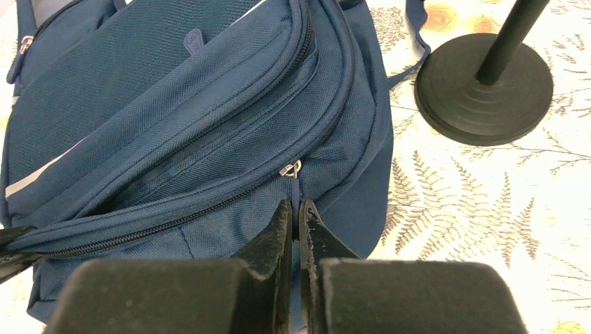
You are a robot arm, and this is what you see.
1. Give the depth of the metal slider located at (x=291, y=169) relative to the camera. (in inches) Digits only.
5.8
2. Guess how far the surface at (x=336, y=165) is from the lens. (in inches) Digits only.
6.0
3. The surface at (x=83, y=181) is how far from the camera? (in inches) Digits only.
6.7
4. At what distance from the camera does the surface at (x=17, y=176) appear? (in inches) Digits only.
7.9
5. Compute the norm of the vector from the surface at (x=265, y=116) to the surface at (x=155, y=155). (in inches) Digits only.
2.2
6. What's the camera's distance to the surface at (x=265, y=116)? (in inches) Digits only.
5.6
7. How far is the surface at (x=337, y=101) from where the picture was taken? (in inches) Digits only.
5.6
8. the camera and the surface at (x=155, y=155) less than 10 in apart? Return a boolean.
true
